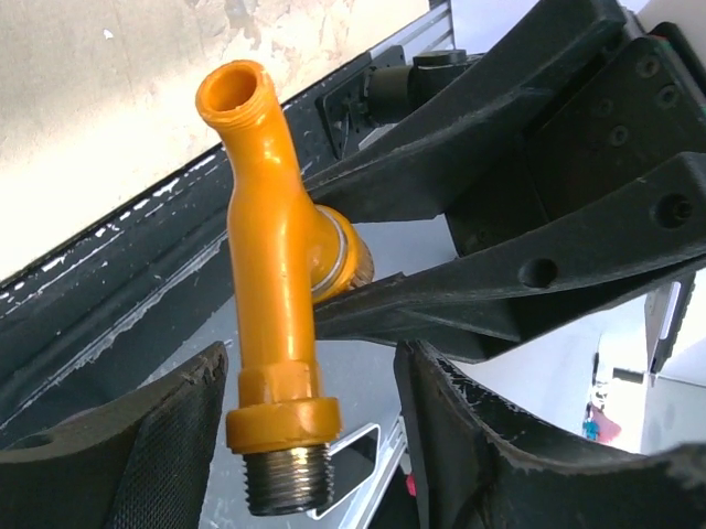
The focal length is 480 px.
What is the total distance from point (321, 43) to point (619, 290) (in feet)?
1.44

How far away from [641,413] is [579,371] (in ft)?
1.34

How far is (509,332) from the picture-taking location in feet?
0.53

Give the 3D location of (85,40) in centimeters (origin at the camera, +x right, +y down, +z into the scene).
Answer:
(-16.3, -13.7, 28.5)

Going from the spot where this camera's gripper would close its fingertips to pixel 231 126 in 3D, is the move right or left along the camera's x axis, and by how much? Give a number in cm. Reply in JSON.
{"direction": "left", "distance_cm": 2.1}

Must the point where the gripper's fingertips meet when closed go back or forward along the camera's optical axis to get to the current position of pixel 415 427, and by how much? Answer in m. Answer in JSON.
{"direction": "back", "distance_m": 0.023}

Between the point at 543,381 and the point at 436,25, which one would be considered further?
the point at 543,381

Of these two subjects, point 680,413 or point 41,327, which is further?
point 680,413

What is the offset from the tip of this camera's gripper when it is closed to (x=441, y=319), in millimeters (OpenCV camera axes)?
(38, -9, 3)

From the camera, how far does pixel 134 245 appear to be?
1.067 ft

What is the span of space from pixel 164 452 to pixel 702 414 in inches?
135.94

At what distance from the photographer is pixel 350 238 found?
0.15 m

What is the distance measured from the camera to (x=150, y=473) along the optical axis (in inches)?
3.13

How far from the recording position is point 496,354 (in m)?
0.17

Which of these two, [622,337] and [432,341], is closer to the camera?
[432,341]

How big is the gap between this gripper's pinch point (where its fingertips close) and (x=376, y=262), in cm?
46.9

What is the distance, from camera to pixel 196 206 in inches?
14.49

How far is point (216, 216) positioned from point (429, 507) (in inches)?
12.57

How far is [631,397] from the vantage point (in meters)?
2.86

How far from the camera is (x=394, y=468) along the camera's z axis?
0.76 m

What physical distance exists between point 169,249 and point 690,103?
1.054ft

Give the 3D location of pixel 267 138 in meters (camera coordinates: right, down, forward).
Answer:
(-0.022, -0.032, 0.122)

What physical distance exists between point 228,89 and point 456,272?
0.08 m

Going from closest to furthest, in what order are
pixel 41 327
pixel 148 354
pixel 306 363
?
pixel 306 363 < pixel 41 327 < pixel 148 354

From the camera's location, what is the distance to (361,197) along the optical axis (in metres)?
0.17

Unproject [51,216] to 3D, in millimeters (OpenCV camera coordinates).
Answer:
(-181, -29, 279)

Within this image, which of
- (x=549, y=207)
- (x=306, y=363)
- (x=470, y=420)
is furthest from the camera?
(x=549, y=207)
